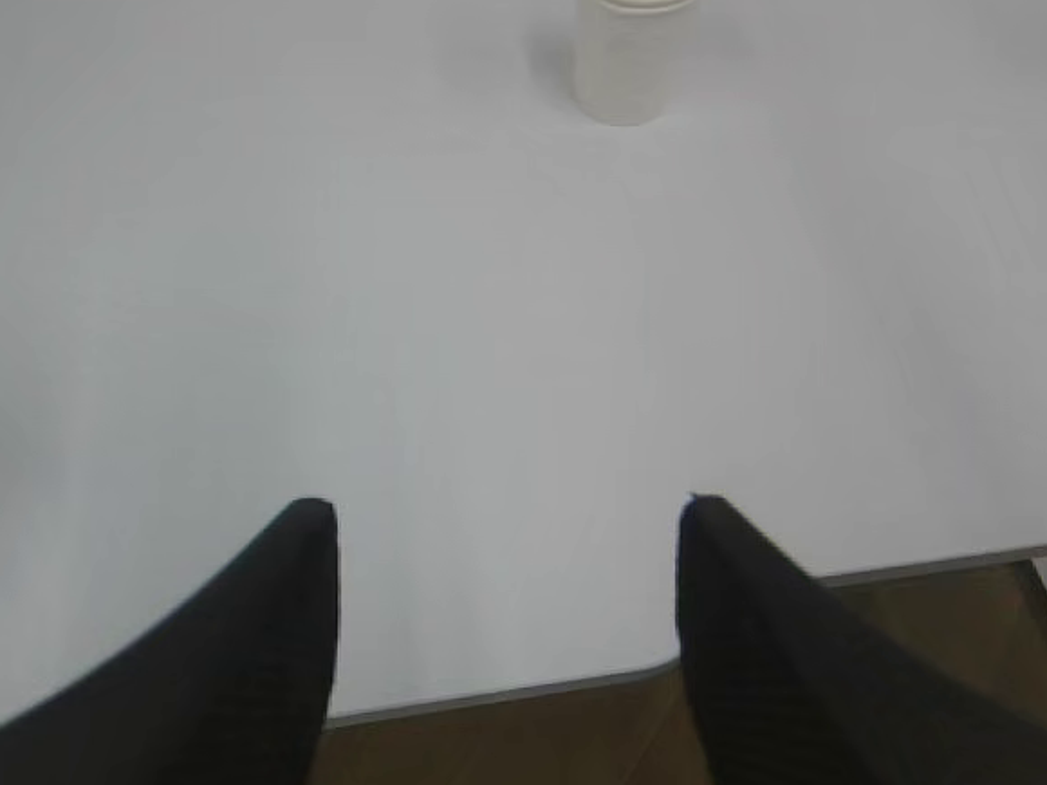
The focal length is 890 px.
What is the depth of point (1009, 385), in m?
0.41
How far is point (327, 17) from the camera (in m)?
0.55
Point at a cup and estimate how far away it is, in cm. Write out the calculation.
Position in the image: (638, 20)
Edge pixels: (575, 24), (689, 27)
Apparent size = √((689 − 575)² + (27 − 24)²) = 114 px
True size ≈ 5.7 cm
Distance from the camera = focal length × true size ÷ apparent size = 890 × 5.7 ÷ 114 = 44.5 cm
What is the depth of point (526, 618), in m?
0.34
